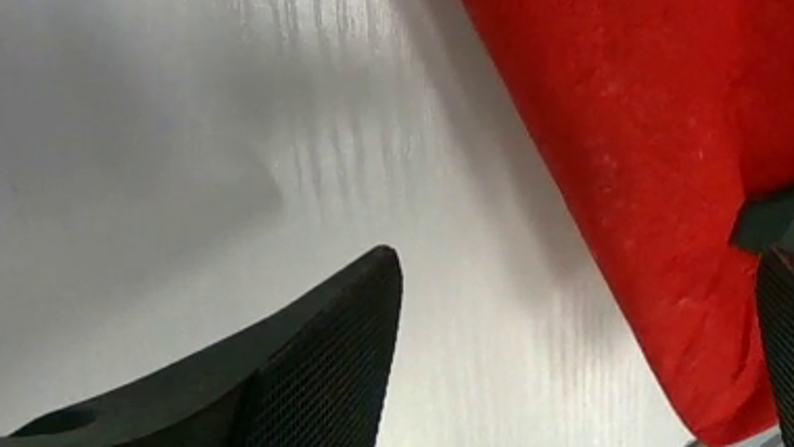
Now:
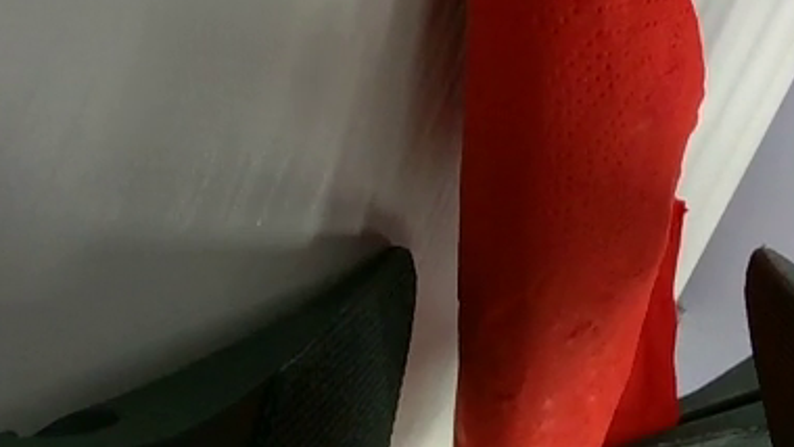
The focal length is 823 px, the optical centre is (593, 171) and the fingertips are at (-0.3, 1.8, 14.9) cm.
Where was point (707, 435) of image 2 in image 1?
out of view
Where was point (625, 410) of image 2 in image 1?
[775, 155]
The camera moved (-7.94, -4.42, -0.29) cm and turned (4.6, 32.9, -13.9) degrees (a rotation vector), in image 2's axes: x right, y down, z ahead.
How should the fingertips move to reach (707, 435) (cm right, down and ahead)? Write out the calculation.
Same point in image 1: out of view, so can't triangulate
Depth by eye ≈ 19.4 cm
Right of the camera = (x − centre x) × depth / focal length = (707 − 593) × 19.4 / 823 = 2.7 cm
Down from the camera = (y − centre y) × depth / focal length = (435 − 171) × 19.4 / 823 = 6.2 cm
From the fingertips = (right, down, depth) − fingertips = (2.7, 6.2, 19.4) − (-0.3, 1.8, 14.9) = (3.0, 4.4, 4.5) cm
Is that point where the fingertips would close? no
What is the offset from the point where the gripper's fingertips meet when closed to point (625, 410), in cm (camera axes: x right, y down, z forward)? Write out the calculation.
Same point in image 1: (775, 155)
Lens distortion: small
Without the rotation = (775, 155) rotated by (-4.6, -32.9, 13.9) degrees = (281, 209)
Shift in x = 281 − 625 = -344 px
Pixels from centre = 281 − 593 = -312 px
Depth = (focal length × move right − pixels from centre × move ahead) / shift = (823 × (-7.94) − (-312) × (-0.29)) / (-344) = (-6534.62 − 90.48) / (-344) = -6625.1 / (-344) = 19.3 cm
Right of the camera = (x − centre x) × depth / focal length = (625 − 593) × 19.3 / 823 = 0.8 cm
Down from the camera = (y − centre y) × depth / focal length = (410 − 171) × 19.3 / 823 = 5.6 cm
From the fingertips = (right, down, depth) − fingertips = (0.8, 5.6, 19.3) − (-0.3, 1.8, 14.9) = (1.1, 3.8, 4.4) cm
Is that point where the fingertips would close? no
